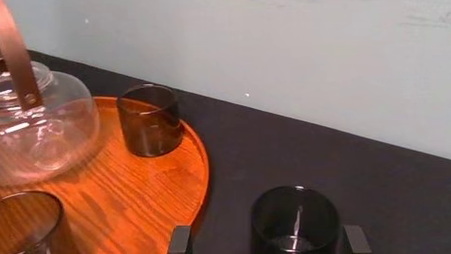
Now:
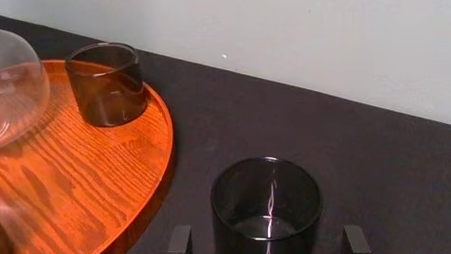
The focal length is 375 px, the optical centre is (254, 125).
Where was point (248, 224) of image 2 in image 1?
[278, 241]
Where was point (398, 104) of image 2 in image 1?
[402, 139]
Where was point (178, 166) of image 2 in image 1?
[213, 192]
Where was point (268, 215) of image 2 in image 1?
[294, 235]
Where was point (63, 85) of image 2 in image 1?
[110, 120]
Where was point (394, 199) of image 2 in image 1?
[399, 223]
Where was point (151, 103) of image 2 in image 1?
[185, 137]
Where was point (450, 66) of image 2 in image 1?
[446, 108]
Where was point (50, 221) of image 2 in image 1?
[109, 237]
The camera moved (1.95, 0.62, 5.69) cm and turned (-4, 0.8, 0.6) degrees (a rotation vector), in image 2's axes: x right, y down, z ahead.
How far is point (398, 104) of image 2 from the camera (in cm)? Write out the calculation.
Match in image 1: (402, 139)
Lens distortion: small
With the camera's turn undone = (402, 139) rotated by (4, -0.8, -0.6) degrees = (396, 111)
Shift in y = 111 - 104 = 7 px, too small to triangulate
Estimated depth ≈ 39.3 cm
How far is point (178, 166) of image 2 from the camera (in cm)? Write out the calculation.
Match in image 1: (213, 192)
Lens distortion: small
With the camera's turn undone = (213, 192) rotated by (4, -0.8, -0.6) degrees = (209, 166)
Shift in x = 209 - 178 = 31 px
Pixels from centre = 209 - 254 = -45 px
Depth = (focal length * move right - pixels from centre * move ahead) / shift = (375 * 1.95 - (-45) * 5.69) / 31 = (731.25 - (-256.05)) / 31 = 987.3 / 31 = 31.8 cm
